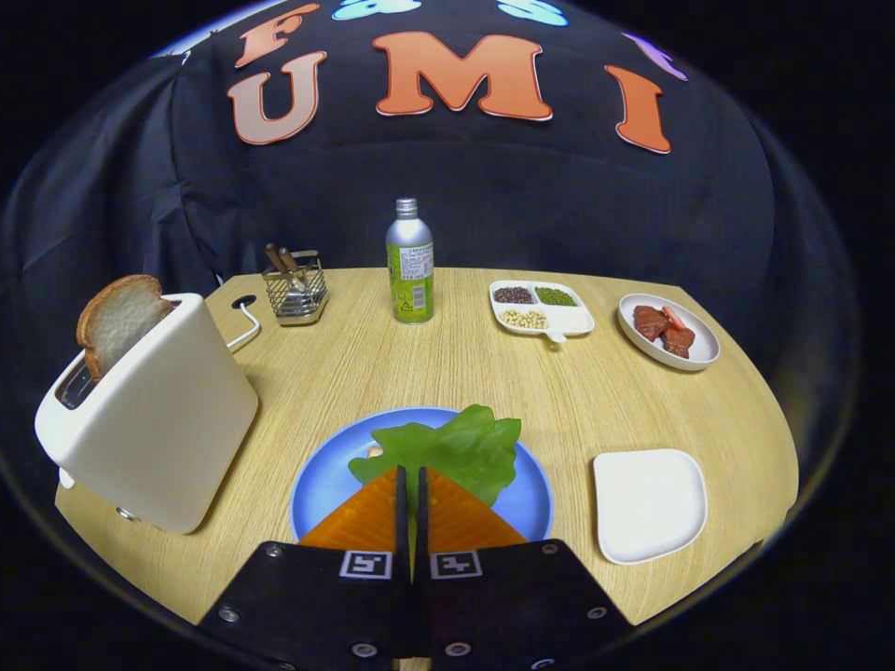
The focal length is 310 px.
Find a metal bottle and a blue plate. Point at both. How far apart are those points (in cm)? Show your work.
Metal bottle: pixel (407, 239), depth ≈ 36.8 cm
Blue plate: pixel (324, 486), depth ≈ 22.2 cm
Gap in the image plane ≈ 29.8 cm
Depth gap = 36.8 - 22.2 = 14.6 cm
Straight-line distance = √(gap in the image plane² + depth gap²) = √(29.8² + 14.6²) = 33.2 cm
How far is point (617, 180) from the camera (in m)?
0.454
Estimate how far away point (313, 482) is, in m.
0.219
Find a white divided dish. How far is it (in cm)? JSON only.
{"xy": [569, 318], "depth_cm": 42.5}
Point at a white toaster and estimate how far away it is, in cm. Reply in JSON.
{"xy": [171, 388], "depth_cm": 17.7}
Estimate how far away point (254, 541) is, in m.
0.183
